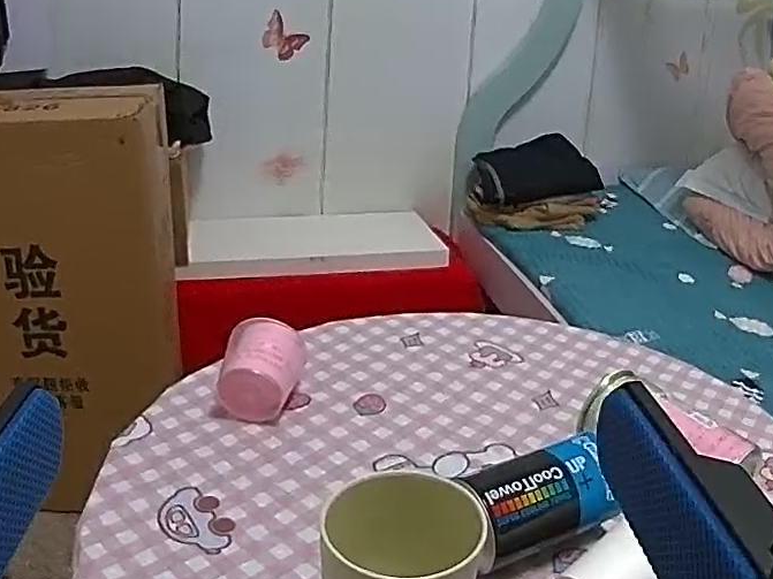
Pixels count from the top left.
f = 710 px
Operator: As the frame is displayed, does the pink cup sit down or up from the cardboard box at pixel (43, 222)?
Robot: Down.
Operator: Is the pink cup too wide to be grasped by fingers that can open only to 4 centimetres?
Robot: Yes.
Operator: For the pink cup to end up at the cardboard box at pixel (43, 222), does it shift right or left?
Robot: Left.
